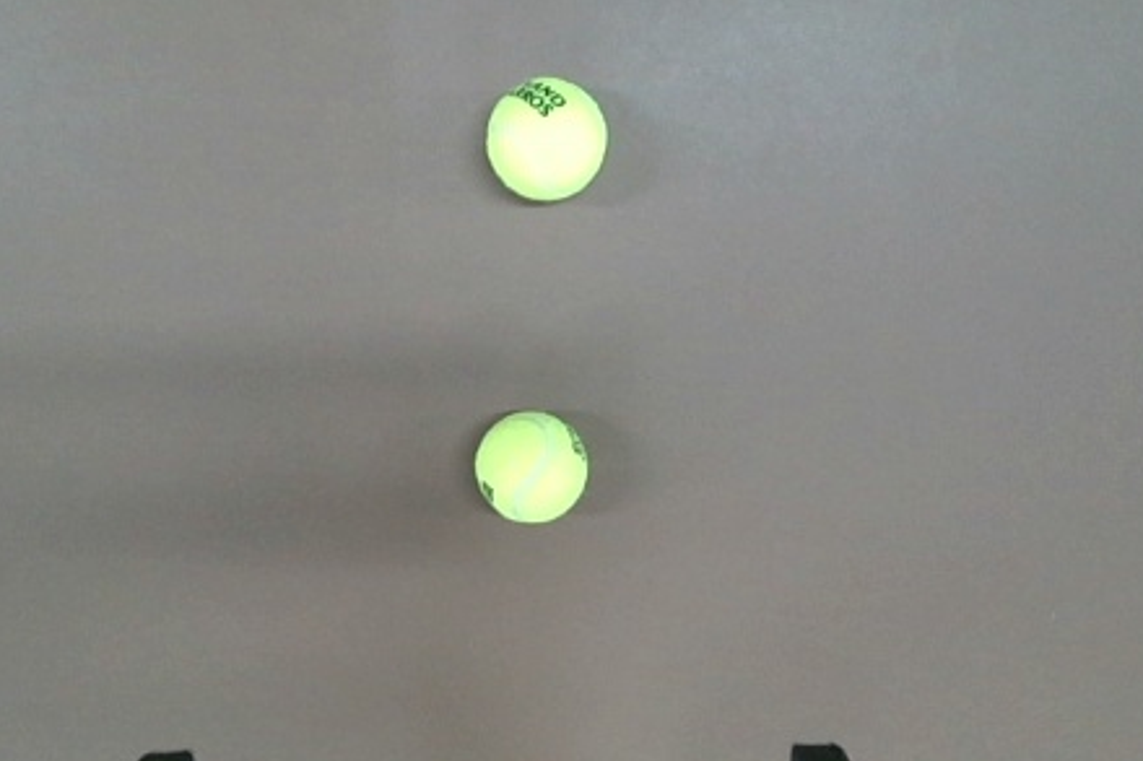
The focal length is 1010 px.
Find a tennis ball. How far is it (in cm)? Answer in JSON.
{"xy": [531, 461], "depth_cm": 59.1}
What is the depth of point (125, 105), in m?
0.601
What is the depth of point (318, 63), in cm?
59.3
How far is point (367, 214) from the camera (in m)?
0.612
